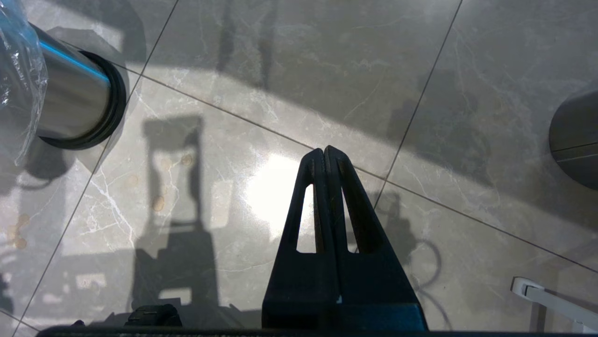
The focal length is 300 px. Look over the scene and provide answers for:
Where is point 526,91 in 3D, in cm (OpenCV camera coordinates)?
(46.8, -16.8, 60.6)

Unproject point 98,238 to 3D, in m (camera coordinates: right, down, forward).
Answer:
(-0.434, 0.142, 0.642)

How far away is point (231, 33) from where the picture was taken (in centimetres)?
65.6

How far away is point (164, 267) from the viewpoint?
2.056 ft

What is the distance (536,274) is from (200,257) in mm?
674

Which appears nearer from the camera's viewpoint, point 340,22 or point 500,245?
point 500,245

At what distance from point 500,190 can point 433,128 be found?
18.2 centimetres

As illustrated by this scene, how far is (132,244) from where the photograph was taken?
2.084ft

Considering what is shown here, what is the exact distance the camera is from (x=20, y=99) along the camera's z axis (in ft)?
1.44

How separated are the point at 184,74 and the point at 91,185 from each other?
319mm

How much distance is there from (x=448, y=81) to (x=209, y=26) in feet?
1.74

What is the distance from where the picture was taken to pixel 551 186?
593mm

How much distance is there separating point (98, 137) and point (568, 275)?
100.4cm

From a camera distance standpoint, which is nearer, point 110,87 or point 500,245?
point 500,245

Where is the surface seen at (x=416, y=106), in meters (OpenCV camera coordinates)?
(0.244, -0.137, 0.617)

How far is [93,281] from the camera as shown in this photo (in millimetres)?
634

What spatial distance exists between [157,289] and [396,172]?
0.55 m

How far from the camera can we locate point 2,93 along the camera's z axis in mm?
420

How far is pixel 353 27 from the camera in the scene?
639mm

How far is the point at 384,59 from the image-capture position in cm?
63.0

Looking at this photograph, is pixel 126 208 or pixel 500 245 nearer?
pixel 500 245
